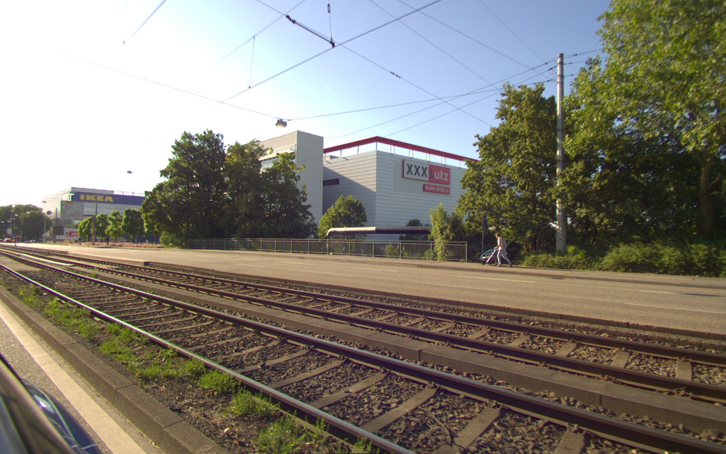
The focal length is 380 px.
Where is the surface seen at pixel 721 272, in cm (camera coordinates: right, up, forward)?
(1468, -183, 1520)

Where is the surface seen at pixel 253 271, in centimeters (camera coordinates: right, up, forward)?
(-522, -222, 1892)

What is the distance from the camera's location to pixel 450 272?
63.0ft

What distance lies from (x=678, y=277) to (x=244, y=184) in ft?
136

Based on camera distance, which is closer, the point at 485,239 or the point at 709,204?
the point at 709,204

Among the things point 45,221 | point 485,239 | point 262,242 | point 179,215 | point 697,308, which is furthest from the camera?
point 45,221

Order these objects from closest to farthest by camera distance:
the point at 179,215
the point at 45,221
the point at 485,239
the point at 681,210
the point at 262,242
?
the point at 681,210
the point at 485,239
the point at 262,242
the point at 179,215
the point at 45,221

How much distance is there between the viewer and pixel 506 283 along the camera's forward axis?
1432cm

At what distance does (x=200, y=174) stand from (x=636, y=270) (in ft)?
156

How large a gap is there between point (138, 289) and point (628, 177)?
26.8 m

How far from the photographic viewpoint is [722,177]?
1676 centimetres

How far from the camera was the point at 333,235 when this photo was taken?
55023 millimetres

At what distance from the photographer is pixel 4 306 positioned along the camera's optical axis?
7.89 metres

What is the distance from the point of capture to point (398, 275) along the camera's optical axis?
17475 mm

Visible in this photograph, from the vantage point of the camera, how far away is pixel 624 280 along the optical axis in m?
14.9

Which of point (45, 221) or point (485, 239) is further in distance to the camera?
point (45, 221)

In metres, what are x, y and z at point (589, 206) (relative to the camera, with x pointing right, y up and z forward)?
(11.44, 0.91, 18.60)

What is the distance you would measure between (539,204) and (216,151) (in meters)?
43.2

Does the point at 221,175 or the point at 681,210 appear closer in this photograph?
the point at 681,210

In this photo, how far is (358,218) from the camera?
58.4 meters

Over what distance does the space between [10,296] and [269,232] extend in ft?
107

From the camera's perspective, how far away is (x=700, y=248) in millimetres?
15941

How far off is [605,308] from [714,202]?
13.7 m
